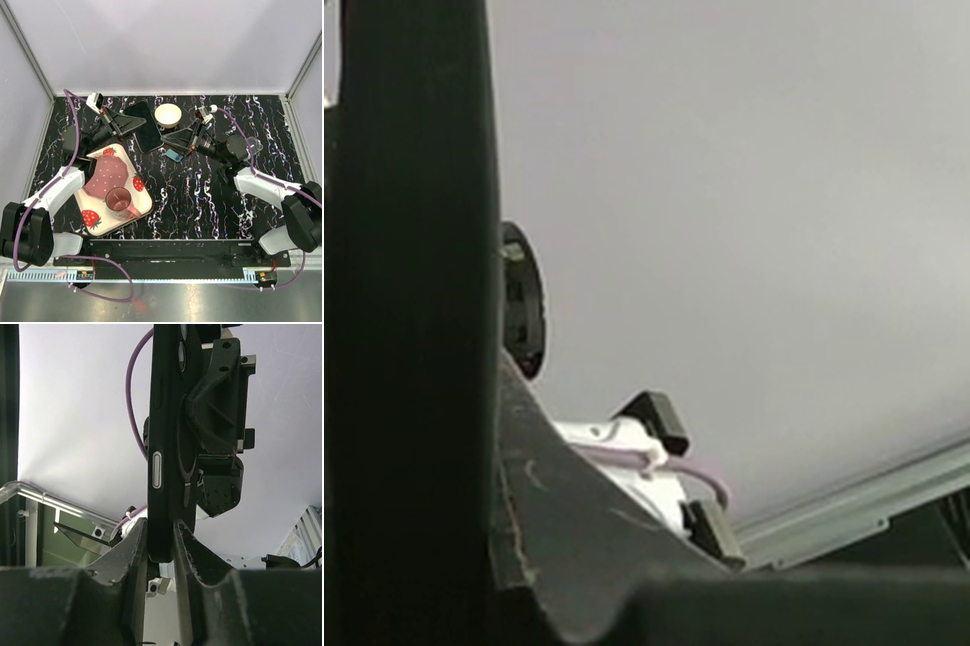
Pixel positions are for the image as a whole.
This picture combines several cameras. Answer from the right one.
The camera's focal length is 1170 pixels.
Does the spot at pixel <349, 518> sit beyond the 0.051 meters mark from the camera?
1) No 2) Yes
2
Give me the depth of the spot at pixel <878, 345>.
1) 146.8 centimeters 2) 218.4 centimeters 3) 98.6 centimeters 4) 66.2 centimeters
3
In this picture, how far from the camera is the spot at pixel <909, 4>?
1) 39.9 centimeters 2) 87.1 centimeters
2
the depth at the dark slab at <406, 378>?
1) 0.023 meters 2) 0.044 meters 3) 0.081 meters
3
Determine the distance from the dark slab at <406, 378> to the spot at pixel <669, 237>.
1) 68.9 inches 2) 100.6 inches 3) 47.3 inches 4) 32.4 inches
4
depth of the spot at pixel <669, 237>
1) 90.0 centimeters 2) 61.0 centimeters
1
